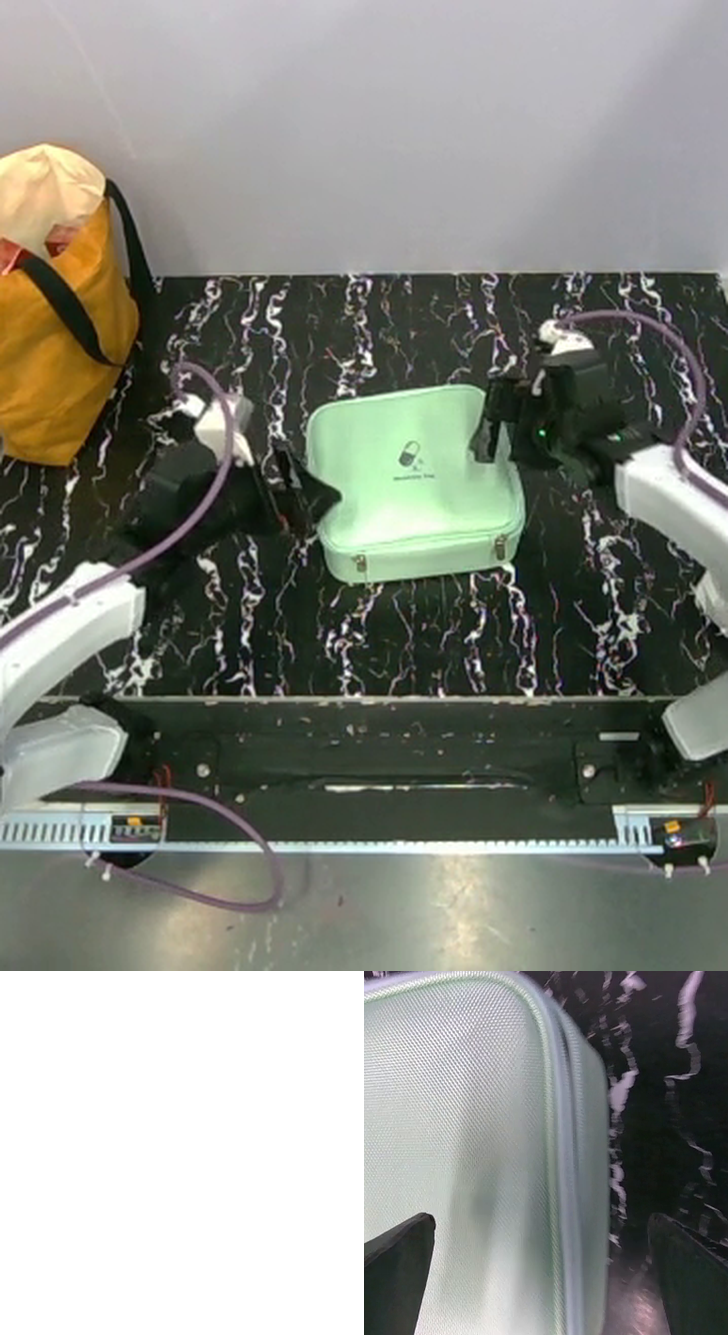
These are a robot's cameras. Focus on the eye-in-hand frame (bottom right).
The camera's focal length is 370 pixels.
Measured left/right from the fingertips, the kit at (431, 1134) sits 5 cm left.
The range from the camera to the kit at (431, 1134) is 17 cm.
